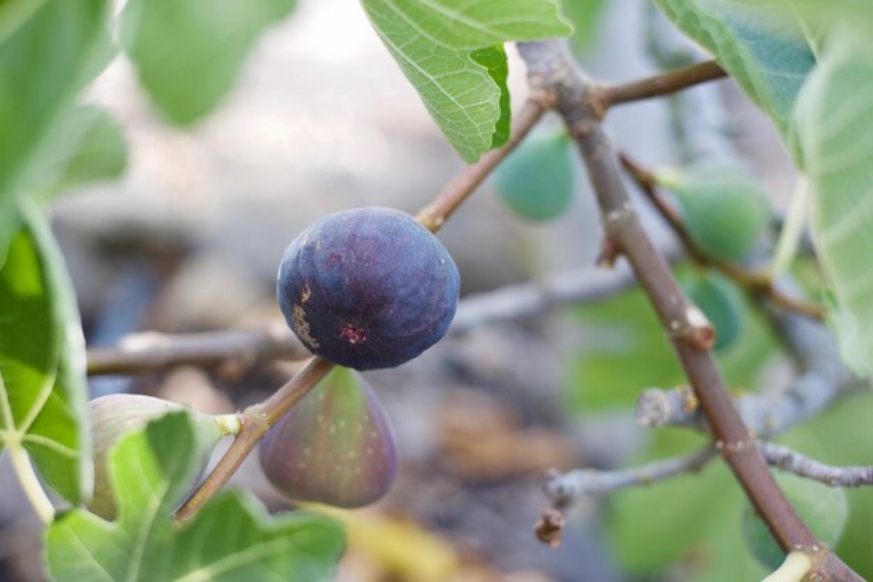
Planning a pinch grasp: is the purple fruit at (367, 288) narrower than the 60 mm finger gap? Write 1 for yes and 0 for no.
1
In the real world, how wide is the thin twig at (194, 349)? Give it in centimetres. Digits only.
1.0
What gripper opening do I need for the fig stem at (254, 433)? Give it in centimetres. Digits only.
0.7
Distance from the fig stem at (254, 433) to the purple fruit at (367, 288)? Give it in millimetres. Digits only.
44
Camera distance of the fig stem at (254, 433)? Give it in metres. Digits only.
0.381
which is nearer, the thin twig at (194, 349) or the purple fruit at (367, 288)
purple fruit
